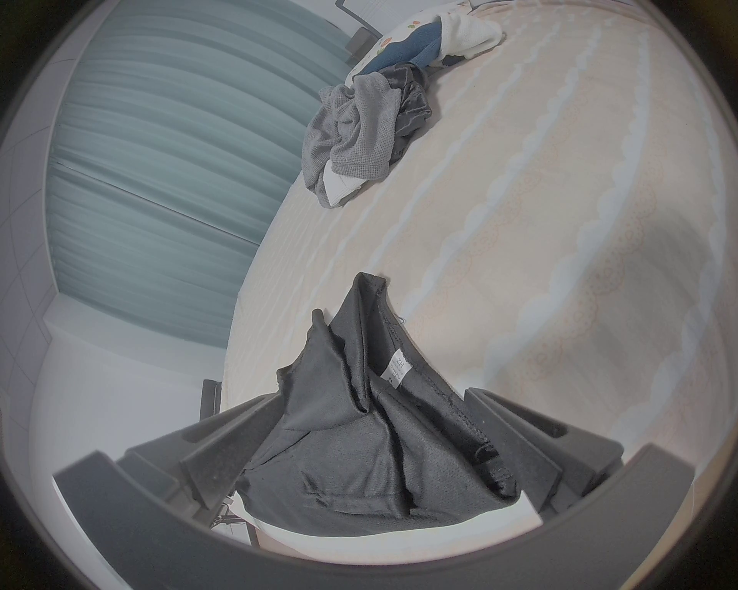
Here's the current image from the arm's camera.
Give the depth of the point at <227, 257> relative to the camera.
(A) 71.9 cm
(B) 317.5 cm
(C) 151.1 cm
(C)

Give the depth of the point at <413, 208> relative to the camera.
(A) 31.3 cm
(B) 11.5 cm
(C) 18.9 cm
(C)

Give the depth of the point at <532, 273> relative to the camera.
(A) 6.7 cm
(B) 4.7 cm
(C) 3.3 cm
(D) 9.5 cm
(D)

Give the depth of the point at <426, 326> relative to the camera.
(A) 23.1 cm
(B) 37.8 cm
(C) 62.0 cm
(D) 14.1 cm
(D)

